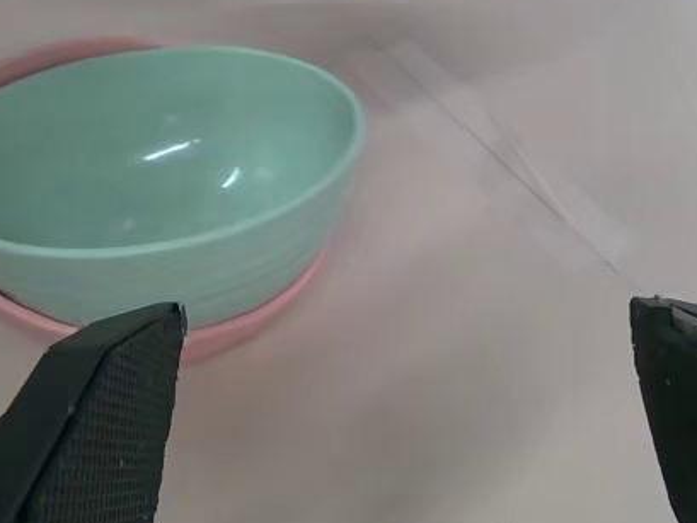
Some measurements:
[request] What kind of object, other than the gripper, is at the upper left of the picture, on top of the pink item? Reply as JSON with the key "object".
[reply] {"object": "bowl"}
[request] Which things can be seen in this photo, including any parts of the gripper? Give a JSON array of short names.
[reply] ["green bowl", "pink bowl", "black gripper fingers", "clear tape", "white tabletop"]
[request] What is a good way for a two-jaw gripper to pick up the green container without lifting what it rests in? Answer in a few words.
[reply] Pinch its exposed rim
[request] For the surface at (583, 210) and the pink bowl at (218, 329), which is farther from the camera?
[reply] My answer is the surface at (583, 210).
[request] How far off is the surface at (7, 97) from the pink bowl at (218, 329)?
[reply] Somewhere around 10.7 cm.
